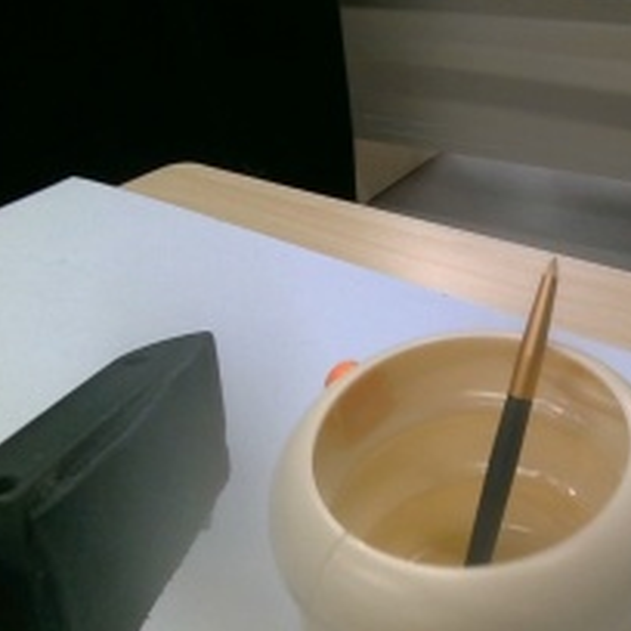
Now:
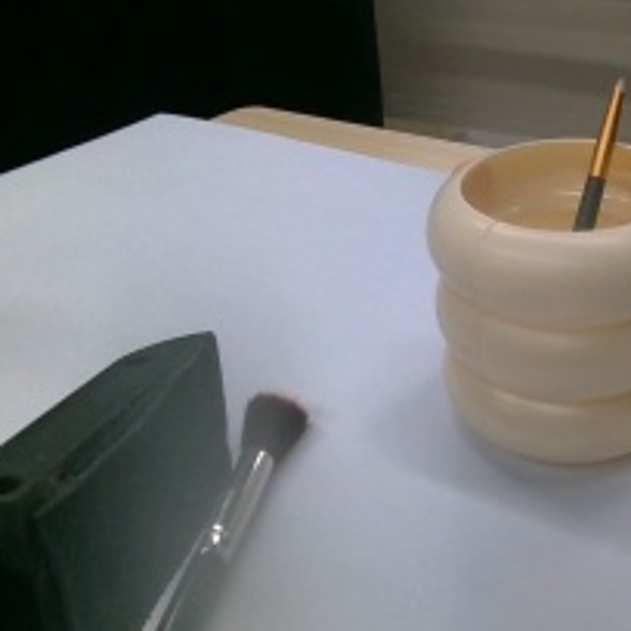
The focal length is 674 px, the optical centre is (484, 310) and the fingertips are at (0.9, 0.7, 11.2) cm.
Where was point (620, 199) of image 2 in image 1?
[554, 410]
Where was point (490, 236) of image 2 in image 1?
[336, 558]
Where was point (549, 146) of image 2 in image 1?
[463, 342]
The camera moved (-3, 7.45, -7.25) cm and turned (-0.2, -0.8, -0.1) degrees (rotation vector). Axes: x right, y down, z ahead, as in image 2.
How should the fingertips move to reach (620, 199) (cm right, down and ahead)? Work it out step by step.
Same point in image 1: (554, 410)
Lens distortion: small
Without the rotation = (554, 410) rotated by (0.2, 0.8, 0.1) degrees = (563, 408)
Parallax in y = 408 - 199 = 209 px
Pixels from centre = 408 - 310 = 98 px
Depth = (focal length * move down - pixels from centre * move ahead) / parallax = (674 * 7.45 - 98 * (-7.25)) / 209 = (5021.3 - (-710.5)) / 209 = 5731.8 / 209 = 27.4 cm
Right of the camera = (x - centre x) * depth / focal length = (620 - 484) * 27.4 / 674 = 5.5 cm
Down from the camera = (y - centre y) * depth / focal length = (199 - 310) * 27.4 / 674 = -4.5 cm
From the fingertips = (right, down, depth) - fingertips = (5.5, -4.5, 27.4) - (0.9, 0.7, 11.2) = (4.6, -5.2, 16.2) cm
Between the fingers? no
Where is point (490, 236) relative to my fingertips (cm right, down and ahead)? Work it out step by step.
Same point in image 1: (336, 558)
Lens distortion: small
Without the rotation = (336, 558) rotated by (0.2, 0.8, 0.1) degrees = (346, 554)
Parallax in y = 554 - 236 = 318 px
Pixels from centre = 554 - 310 = 244 px
Depth = (focal length * move down - pixels from centre * move ahead) / parallax = (674 * 7.45 - 244 * (-7.25)) / 318 = (5021.3 - (-1769)) / 318 = 6790.3 / 318 = 21.4 cm
Right of the camera = (x - centre x) * depth / focal length = (490 - 484) * 21.4 / 674 = 0.2 cm
Down from the camera = (y - centre y) * depth / focal length = (236 - 310) * 21.4 / 674 = -2.3 cm
From the fingertips = (right, down, depth) - fingertips = (0.2, -2.3, 21.4) - (0.9, 0.7, 11.2) = (-0.7, -3.0, 10.2) cm
Between the fingers? no
